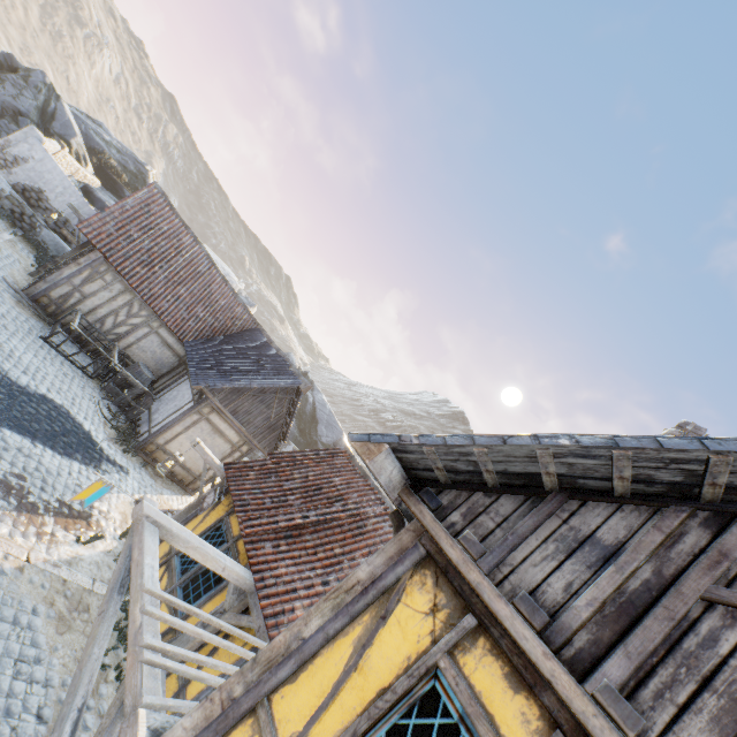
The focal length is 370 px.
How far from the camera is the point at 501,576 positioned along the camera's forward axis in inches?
110

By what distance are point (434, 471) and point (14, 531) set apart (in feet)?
27.0

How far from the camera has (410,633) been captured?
2.98 meters

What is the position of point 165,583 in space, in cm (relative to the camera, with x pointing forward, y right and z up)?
(832, -459, -485)

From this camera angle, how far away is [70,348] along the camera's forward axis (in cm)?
1314

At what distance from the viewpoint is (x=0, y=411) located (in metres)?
8.46

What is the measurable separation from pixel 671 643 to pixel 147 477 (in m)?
13.8

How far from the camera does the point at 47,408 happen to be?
1004 centimetres

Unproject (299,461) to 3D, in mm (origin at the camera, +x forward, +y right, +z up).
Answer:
(10789, -2006, -2714)

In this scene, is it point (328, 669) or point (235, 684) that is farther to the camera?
point (235, 684)

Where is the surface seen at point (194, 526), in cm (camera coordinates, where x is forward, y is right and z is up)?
(924, -438, -397)

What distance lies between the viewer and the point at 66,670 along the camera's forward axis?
606 cm

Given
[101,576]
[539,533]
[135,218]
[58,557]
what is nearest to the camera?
[539,533]

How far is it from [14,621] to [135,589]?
11.1 ft

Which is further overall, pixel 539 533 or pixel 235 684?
pixel 235 684

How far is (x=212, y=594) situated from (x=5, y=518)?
4069 mm

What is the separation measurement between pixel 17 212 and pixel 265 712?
72.0ft

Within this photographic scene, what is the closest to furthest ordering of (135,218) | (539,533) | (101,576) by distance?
(539,533) → (101,576) → (135,218)

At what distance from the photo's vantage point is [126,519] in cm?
988

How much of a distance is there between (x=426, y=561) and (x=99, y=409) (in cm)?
1313

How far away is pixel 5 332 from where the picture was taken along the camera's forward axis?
10.6m

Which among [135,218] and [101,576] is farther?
[135,218]

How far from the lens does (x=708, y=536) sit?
248 cm
